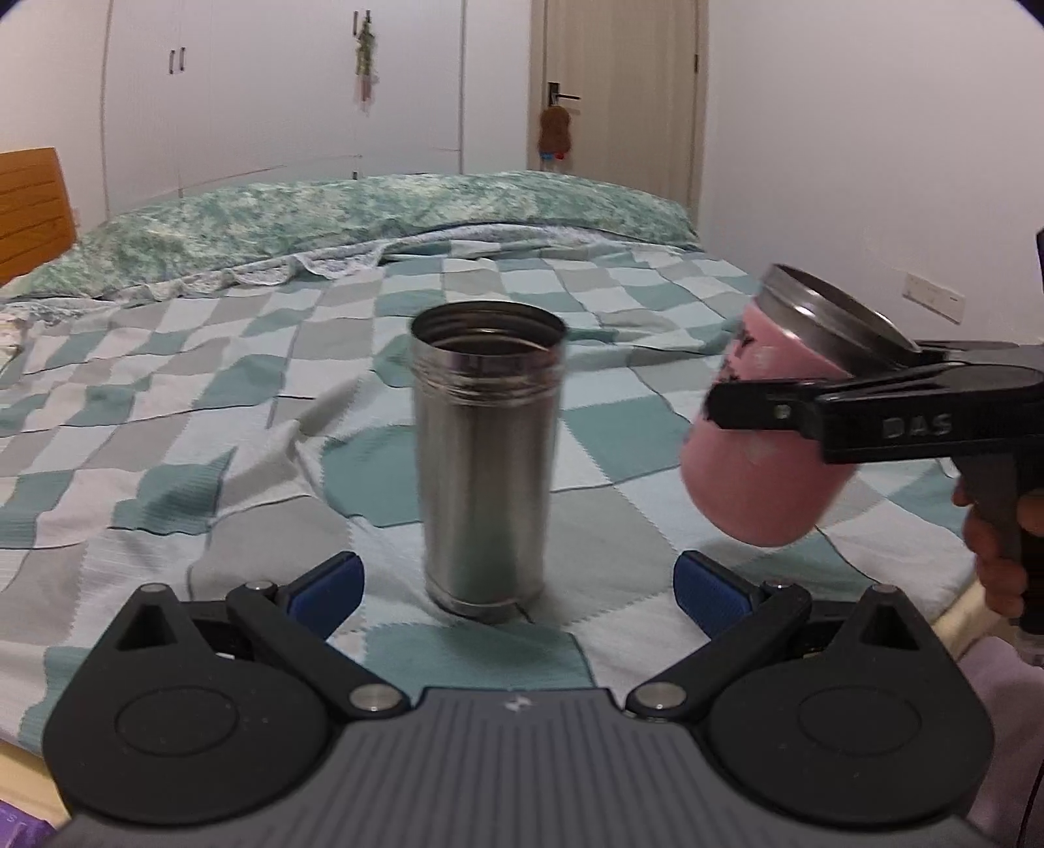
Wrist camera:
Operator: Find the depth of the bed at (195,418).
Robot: Roughly 402mm.
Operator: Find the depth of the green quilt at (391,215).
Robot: Roughly 911mm.
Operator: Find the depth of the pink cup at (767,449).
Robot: Roughly 175mm.
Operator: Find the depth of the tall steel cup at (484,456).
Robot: Roughly 184mm.
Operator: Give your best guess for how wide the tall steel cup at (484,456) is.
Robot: 58mm wide.
